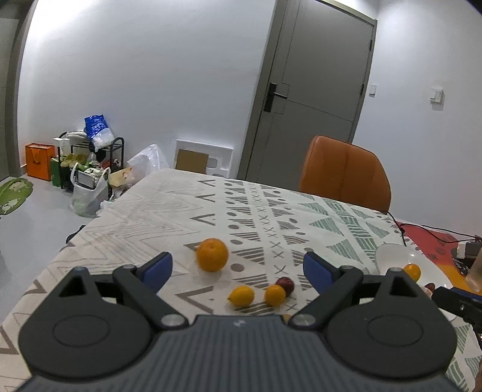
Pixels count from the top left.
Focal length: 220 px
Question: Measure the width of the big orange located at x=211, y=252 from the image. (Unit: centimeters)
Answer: My estimate is 4.0cm.

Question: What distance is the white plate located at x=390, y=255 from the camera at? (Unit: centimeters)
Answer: The white plate located at x=390, y=255 sits about 34.3cm away.

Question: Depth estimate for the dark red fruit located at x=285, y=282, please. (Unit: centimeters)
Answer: It's roughly 26.0cm from the lens.

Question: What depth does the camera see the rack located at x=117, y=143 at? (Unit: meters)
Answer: I'd estimate 1.638m.

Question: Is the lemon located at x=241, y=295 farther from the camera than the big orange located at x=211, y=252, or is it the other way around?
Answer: The big orange, by depth.

